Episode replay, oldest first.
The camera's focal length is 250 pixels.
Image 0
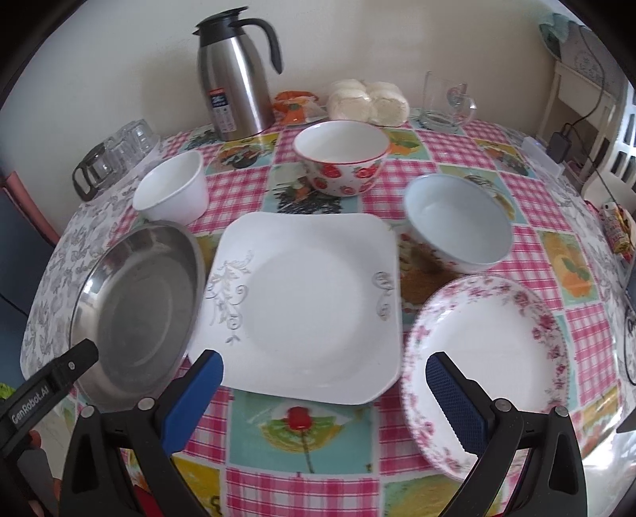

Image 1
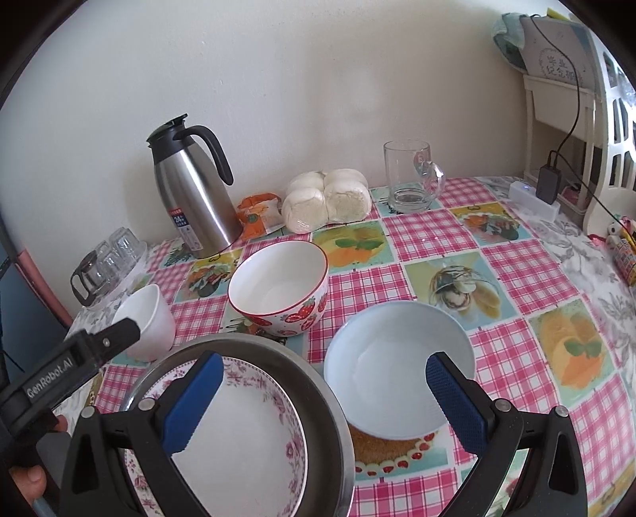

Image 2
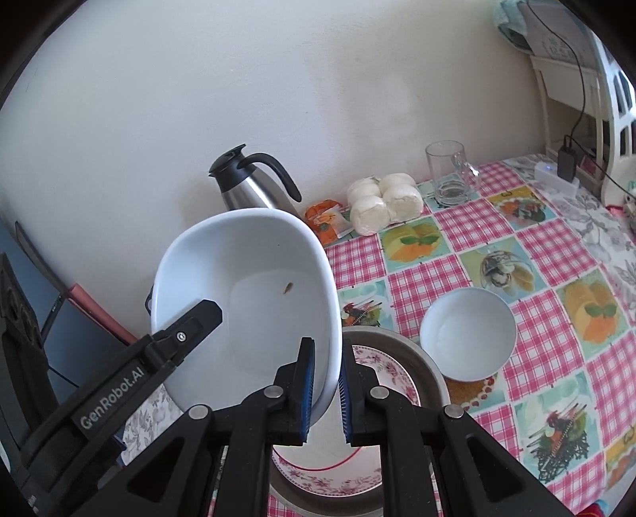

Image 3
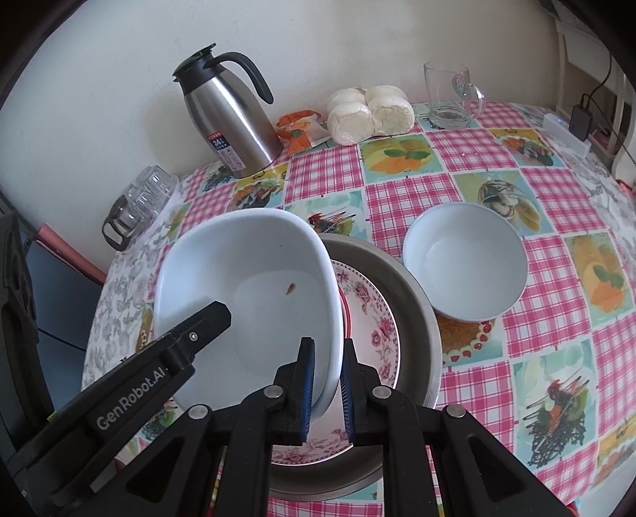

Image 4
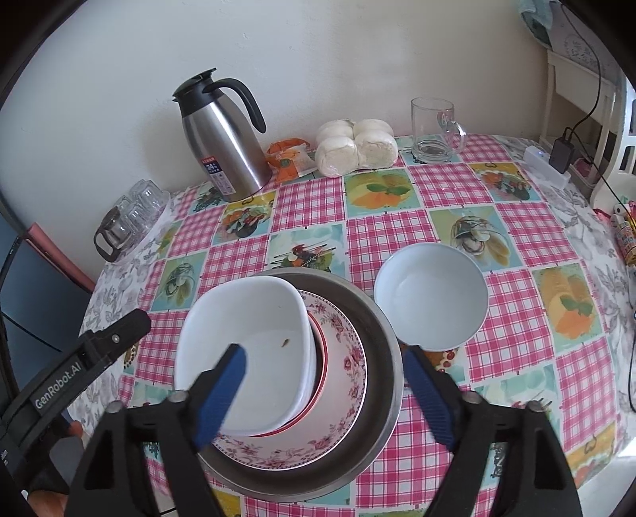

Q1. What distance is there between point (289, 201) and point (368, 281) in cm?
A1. 21.7 cm

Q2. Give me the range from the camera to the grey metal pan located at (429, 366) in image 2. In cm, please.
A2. 22.4 cm

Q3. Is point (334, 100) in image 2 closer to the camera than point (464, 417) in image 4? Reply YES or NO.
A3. NO

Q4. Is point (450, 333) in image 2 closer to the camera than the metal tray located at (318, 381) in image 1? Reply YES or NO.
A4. NO

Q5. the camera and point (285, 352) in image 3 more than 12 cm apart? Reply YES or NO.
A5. YES

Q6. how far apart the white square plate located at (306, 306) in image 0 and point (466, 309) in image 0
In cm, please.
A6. 14.5 cm

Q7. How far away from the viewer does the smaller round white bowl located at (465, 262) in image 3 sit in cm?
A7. 20.2 cm

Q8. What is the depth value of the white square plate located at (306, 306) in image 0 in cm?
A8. 21.0 cm

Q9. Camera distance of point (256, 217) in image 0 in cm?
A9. 23.5 cm

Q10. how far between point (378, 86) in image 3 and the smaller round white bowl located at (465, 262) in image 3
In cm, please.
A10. 35.1 cm

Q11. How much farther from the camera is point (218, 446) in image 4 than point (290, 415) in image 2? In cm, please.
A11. 10.1 cm

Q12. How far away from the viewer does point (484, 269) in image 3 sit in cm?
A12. 19.1 cm

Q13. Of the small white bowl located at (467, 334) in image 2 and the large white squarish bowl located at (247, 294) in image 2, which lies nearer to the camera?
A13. the large white squarish bowl

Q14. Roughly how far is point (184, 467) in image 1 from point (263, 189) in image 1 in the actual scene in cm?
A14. 54.7 cm

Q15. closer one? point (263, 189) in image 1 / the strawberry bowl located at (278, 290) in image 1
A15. the strawberry bowl located at (278, 290) in image 1

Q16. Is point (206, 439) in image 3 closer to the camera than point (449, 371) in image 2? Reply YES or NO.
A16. YES

